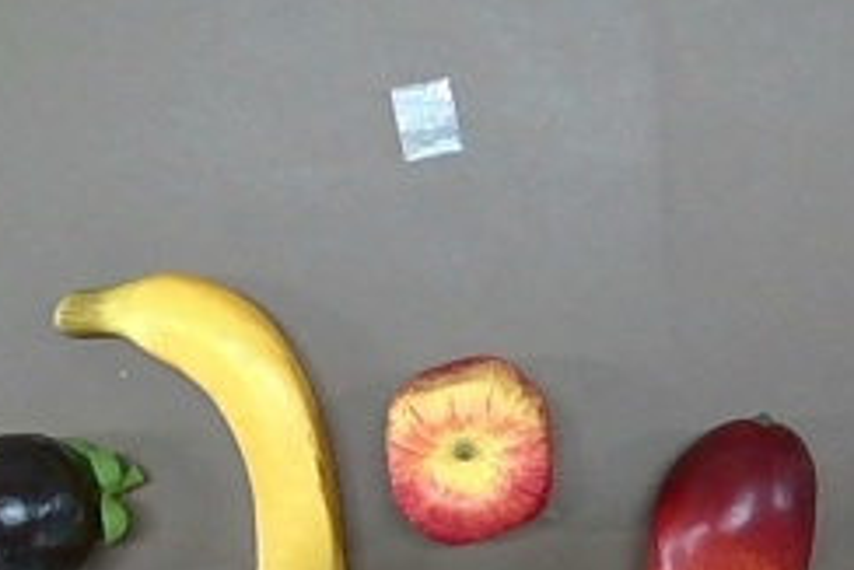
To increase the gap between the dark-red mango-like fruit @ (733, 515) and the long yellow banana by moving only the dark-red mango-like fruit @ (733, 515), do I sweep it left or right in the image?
right
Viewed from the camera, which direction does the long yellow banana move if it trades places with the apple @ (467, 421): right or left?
right
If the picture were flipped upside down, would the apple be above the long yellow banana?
yes
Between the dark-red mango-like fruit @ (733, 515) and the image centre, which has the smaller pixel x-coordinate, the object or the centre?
the centre
